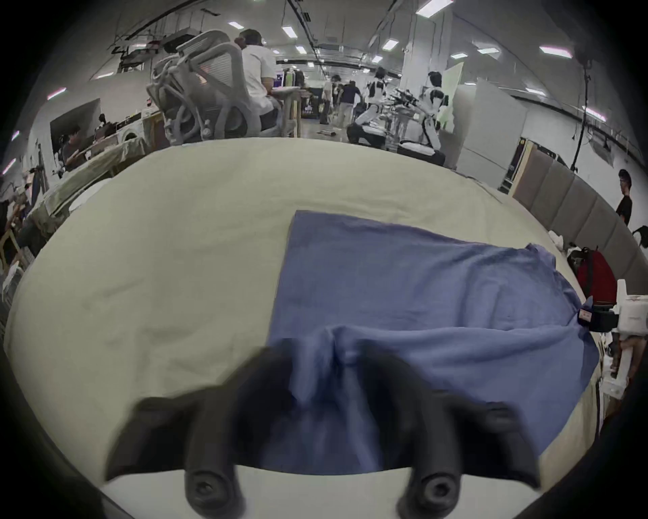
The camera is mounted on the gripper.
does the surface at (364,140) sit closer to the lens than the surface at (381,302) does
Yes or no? no
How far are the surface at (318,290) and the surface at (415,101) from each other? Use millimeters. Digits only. 2813
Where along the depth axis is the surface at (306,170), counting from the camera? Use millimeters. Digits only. 382
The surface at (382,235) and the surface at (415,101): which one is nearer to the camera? surface at (382,235)
